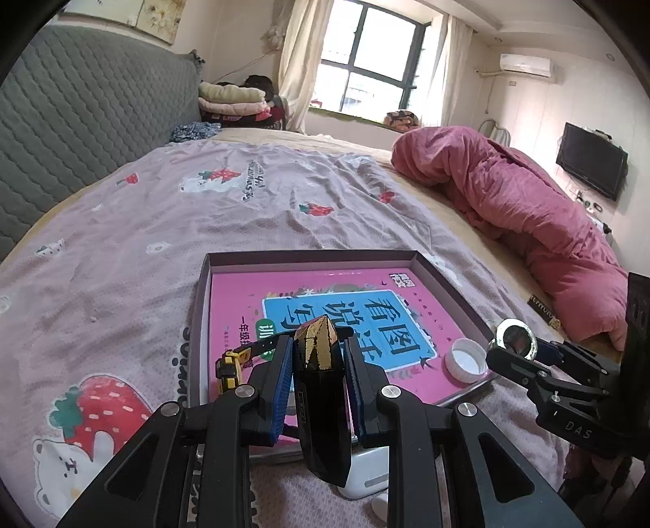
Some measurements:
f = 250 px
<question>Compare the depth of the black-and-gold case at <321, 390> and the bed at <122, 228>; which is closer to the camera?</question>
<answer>The black-and-gold case</answer>
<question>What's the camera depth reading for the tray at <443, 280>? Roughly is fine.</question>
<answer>0.32m</answer>
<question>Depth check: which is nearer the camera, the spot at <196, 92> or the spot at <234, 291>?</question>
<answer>The spot at <234, 291></answer>
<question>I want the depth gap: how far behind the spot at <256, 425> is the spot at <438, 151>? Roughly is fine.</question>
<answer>0.68m</answer>
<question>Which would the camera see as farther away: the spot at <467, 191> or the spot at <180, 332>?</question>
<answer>The spot at <467, 191></answer>
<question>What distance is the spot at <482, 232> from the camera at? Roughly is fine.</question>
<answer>0.69m</answer>
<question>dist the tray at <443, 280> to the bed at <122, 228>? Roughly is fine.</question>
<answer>0.51m</answer>
